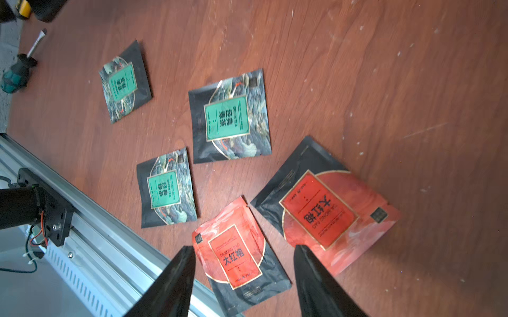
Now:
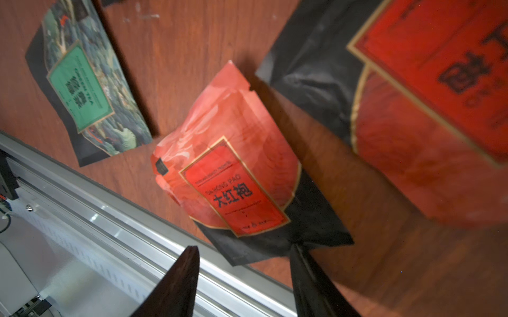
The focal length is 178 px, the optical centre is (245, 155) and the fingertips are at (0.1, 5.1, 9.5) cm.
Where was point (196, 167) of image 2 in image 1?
[218, 239]
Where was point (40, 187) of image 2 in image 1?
[90, 238]
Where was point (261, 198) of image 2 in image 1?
[248, 258]
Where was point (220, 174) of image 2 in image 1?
[229, 243]
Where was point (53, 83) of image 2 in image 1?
[149, 181]
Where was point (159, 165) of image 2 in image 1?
[198, 237]
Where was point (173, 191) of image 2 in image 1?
[201, 254]
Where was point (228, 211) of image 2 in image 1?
[230, 268]
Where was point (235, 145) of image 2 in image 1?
[239, 228]
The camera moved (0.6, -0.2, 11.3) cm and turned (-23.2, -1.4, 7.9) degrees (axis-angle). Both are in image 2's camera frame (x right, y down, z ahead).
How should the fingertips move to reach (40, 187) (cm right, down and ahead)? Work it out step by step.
In image 1: (90, 238)
Lens distortion: small
Corrected for the turn = (90, 238) rotated by (23.2, 1.4, -7.9) degrees = (120, 177)
Shift in x = 120 − 40 = 80 px
Pixels from centre = 120 − 245 = -125 px
Depth = (focal length × move right − pixels from centre × move ahead) ÷ shift = (178 × 0.6 − (-125) × 11.3) ÷ 80 = (106.8 − (-1412.5)) ÷ 80 = 1519.3 ÷ 80 = 19.0 cm
Right of the camera = (x − centre x) × depth ÷ focal length = (40 − 245) × 19.0 ÷ 178 = -21.9 cm
Down from the camera = (y − centre y) × depth ÷ focal length = (187 − 155) × 19.0 ÷ 178 = 3.4 cm
Offset = (right, down, depth) − fingertips = (-21.9, 3.4, 19.0) − (0.1, 5.1, 9.5) = (-22.0, -1.7, 9.5) cm
Between the fingers? no
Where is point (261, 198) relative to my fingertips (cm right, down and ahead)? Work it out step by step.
In image 1: (248, 258)
Lens distortion: small, but non-square pixels can throw off triangulation
Depth by eye ≈ 8.4 cm
Right of the camera = (x − centre x) × depth ÷ focal length = (261 − 245) × 8.4 ÷ 178 = 0.8 cm
Down from the camera = (y − centre y) × depth ÷ focal length = (198 − 155) × 8.4 ÷ 178 = 2.0 cm
Offset = (right, down, depth) − fingertips = (0.8, 2.0, 8.4) − (0.1, 5.1, 9.5) = (0.7, -3.1, -1.1) cm
Between the fingers? no
